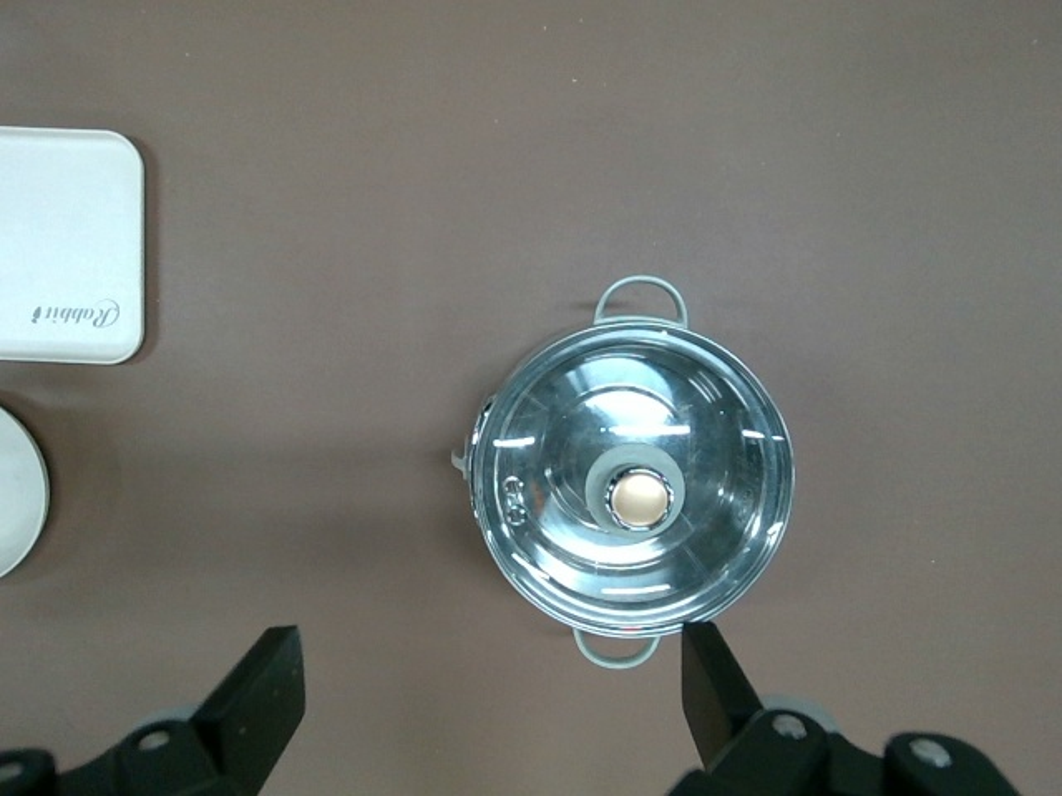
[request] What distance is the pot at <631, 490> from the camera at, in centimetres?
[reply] 43 cm
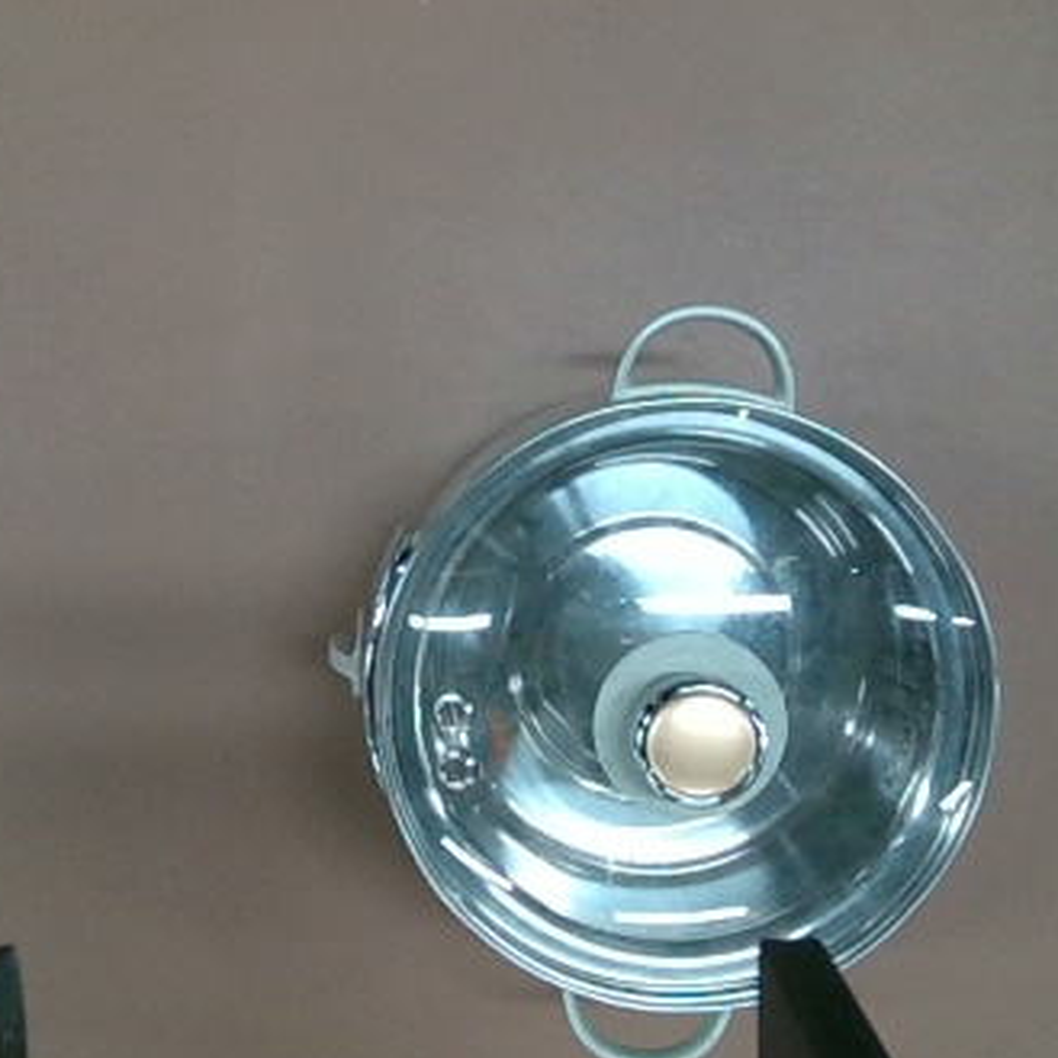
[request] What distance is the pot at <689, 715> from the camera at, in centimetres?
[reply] 43 cm
